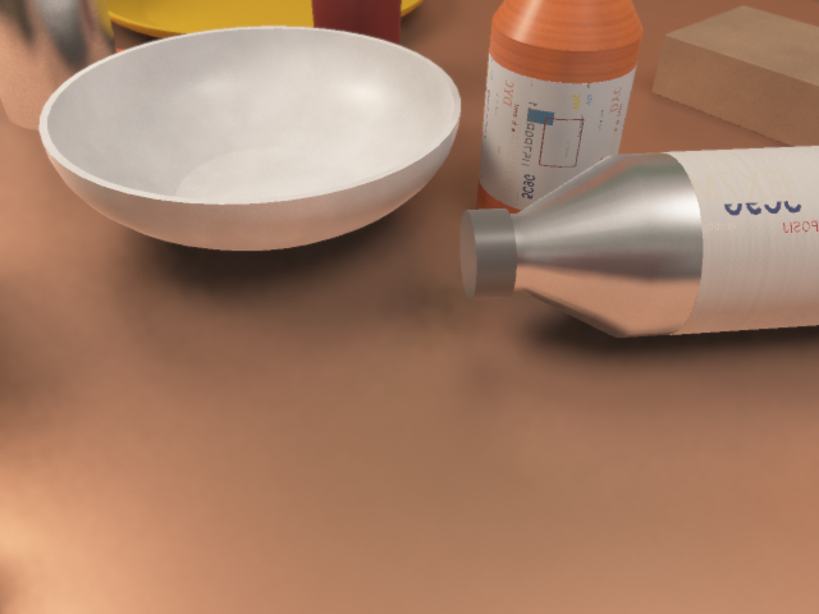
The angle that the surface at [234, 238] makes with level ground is 60 degrees.
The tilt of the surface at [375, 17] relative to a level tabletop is 88 degrees.
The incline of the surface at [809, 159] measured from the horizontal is 0 degrees.
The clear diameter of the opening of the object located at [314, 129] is 16.1 centimeters.
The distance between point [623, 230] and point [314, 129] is 19.1 centimeters.
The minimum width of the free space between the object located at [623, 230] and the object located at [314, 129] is 2.6 centimeters.
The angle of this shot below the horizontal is 39 degrees.
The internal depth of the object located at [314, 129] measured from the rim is 4.3 centimeters.
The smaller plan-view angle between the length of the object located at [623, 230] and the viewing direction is 83 degrees.
